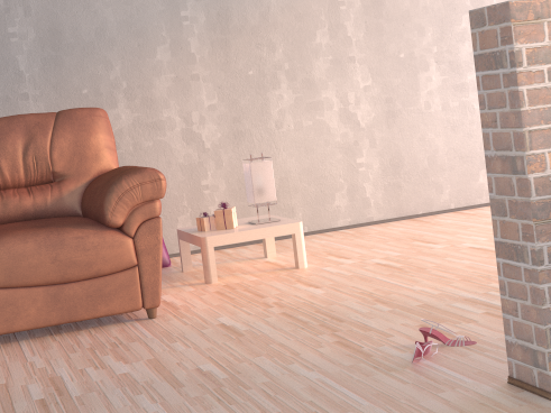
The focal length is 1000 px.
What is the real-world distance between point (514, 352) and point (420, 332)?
29.4 inches

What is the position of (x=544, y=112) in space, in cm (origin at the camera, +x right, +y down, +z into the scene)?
(71, -25, 266)

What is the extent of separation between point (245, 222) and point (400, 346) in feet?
6.88

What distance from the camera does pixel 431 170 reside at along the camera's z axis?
6.67 meters

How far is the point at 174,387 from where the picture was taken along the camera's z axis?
3213 millimetres

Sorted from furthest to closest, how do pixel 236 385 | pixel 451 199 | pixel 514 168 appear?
pixel 451 199, pixel 236 385, pixel 514 168

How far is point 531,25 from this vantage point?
2.63 meters

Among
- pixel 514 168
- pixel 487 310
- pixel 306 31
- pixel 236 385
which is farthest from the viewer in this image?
pixel 306 31

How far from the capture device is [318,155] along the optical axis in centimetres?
639

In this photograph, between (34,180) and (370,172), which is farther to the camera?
(370,172)

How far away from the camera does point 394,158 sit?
6.57 meters

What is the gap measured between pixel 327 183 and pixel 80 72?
1728mm

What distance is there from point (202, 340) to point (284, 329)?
317mm

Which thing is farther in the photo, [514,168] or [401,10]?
[401,10]

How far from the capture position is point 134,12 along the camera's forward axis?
233 inches

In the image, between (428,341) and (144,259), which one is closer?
(428,341)

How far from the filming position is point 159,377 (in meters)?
3.35

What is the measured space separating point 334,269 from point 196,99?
1643 millimetres

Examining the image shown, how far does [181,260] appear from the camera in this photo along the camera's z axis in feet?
18.0

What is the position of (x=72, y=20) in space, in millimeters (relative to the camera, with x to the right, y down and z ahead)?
(-1208, -1104, 5809)

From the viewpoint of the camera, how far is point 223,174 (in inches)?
243

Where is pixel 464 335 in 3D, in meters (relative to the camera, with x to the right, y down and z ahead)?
(0.64, 0.44, 3.49)

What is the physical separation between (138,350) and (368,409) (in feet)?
4.06
